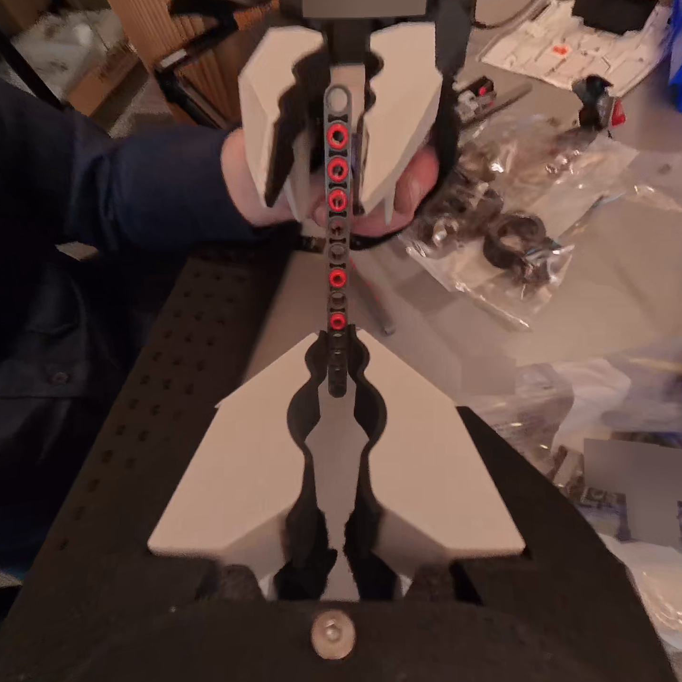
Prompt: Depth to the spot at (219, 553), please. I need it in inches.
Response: about 2.4 inches

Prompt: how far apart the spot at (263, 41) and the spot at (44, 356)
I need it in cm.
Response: about 32.6 centimetres

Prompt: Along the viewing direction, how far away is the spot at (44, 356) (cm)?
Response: about 34.2 centimetres

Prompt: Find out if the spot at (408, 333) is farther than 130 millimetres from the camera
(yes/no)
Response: yes

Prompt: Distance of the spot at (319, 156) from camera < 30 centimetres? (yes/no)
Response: yes

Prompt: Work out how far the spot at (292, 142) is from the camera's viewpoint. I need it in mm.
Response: about 131 millimetres

